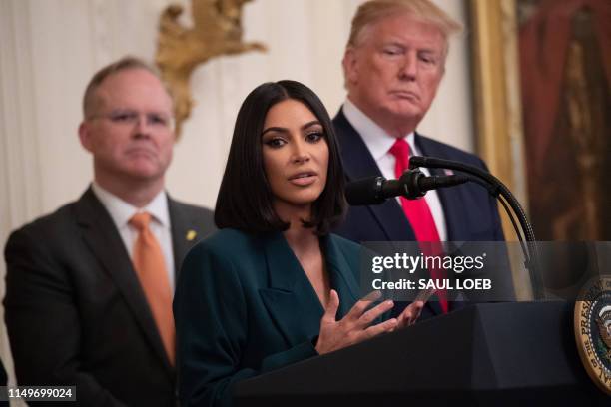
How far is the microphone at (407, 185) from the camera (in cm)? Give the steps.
Edges: (346, 198), (467, 175)
Physical span across the line of sight ≈ 29.7 cm
Apparent span = √((467 − 346)² + (198 − 175)²) = 123 px
Focal length ≈ 2150 px
Distance from the camera = focal length × physical span / apparent span = 2150 × 29.7 / 123 = 519.1 cm
